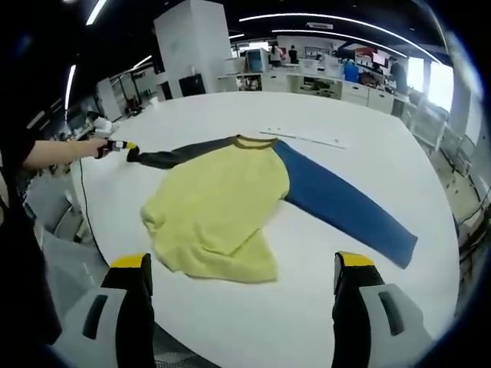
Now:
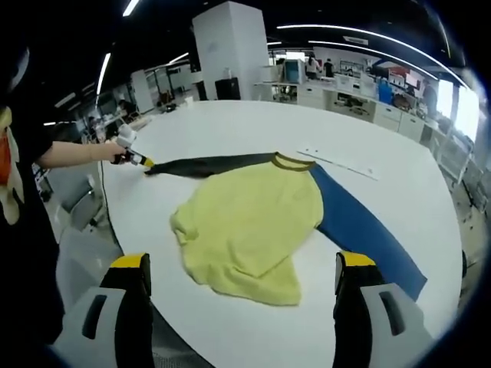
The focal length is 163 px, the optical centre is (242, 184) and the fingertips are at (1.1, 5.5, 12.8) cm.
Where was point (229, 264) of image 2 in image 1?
[198, 245]
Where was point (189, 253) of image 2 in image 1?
[158, 241]
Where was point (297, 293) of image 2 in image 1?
[272, 265]
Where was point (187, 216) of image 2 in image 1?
[154, 205]
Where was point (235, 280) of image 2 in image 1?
[205, 261]
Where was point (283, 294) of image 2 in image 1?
[258, 268]
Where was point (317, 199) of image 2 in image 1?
[282, 173]
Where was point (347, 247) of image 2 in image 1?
[321, 215]
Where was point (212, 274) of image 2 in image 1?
[182, 257]
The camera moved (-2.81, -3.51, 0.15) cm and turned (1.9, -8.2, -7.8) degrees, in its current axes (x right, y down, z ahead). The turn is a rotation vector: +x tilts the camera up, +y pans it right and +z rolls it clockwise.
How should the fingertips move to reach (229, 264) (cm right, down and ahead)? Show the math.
Same point in image 1: (198, 245)
Lens distortion: too large to triangulate
Depth ≈ 25.2 cm
Right of the camera ≈ -2.2 cm
Down from the camera ≈ 13.6 cm
Offset = (right, down, depth) − fingertips = (-2.2, 13.6, 25.2) − (1.1, 5.5, 12.8) = (-3.3, 8.1, 12.4) cm
Would the fingertips close on that exact spot? no
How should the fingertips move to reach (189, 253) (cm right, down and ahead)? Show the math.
Same point in image 1: (158, 241)
Lens distortion: too large to triangulate
Depth ≈ 27.8 cm
Right of the camera ≈ -10.2 cm
Down from the camera ≈ 13.1 cm
Offset = (right, down, depth) − fingertips = (-10.2, 13.1, 27.8) − (1.1, 5.5, 12.8) = (-11.3, 7.6, 15.0) cm
Would the fingertips close on that exact spot? no
